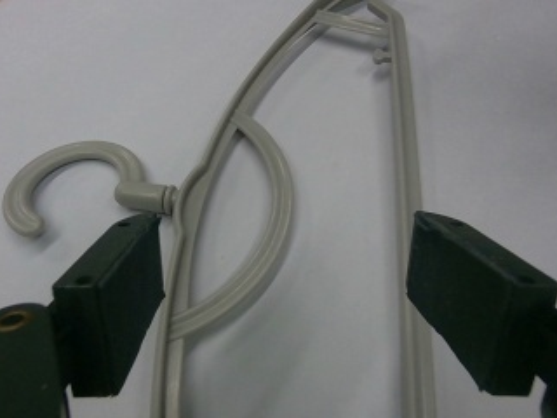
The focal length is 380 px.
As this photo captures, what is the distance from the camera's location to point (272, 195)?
18.3 cm

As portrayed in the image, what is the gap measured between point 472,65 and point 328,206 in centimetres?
14.7

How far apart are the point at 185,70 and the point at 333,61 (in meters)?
0.095

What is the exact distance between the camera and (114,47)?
25.2 centimetres

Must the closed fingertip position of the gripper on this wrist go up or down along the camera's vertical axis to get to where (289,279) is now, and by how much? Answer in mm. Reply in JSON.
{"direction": "down", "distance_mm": 22}

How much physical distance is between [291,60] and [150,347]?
19.0 cm

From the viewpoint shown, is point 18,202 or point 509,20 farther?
point 509,20

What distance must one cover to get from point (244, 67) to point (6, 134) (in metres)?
0.146

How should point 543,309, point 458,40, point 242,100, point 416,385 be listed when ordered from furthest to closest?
1. point 458,40
2. point 242,100
3. point 416,385
4. point 543,309

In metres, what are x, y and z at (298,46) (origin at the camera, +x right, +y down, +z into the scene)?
(0.013, -0.109, 0.253)

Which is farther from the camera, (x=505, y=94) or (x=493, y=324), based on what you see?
(x=505, y=94)

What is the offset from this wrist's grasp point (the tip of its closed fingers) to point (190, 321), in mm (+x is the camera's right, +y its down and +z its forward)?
(-36, 35, 29)

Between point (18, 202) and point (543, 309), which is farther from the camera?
point (18, 202)

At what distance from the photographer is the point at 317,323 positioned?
0.488 ft

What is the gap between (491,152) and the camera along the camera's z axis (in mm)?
202

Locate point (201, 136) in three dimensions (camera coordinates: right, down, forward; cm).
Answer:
(-4.3, -4.0, 20.5)

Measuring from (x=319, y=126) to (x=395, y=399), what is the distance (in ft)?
0.451

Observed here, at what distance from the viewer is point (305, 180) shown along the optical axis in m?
0.189

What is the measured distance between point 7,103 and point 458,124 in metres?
0.264

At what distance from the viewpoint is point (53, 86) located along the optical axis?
22.8cm

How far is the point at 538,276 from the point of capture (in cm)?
7.2

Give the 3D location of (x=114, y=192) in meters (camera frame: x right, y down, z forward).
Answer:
(-0.082, -0.008, 0.182)

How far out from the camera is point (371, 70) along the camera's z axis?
240 mm

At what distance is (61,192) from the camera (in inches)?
7.15

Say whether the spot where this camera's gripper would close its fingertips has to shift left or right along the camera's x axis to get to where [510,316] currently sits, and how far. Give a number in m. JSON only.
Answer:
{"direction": "right", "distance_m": 0.039}

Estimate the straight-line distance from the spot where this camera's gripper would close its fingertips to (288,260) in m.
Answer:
0.052

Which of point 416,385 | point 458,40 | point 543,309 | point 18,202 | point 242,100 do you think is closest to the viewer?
point 543,309
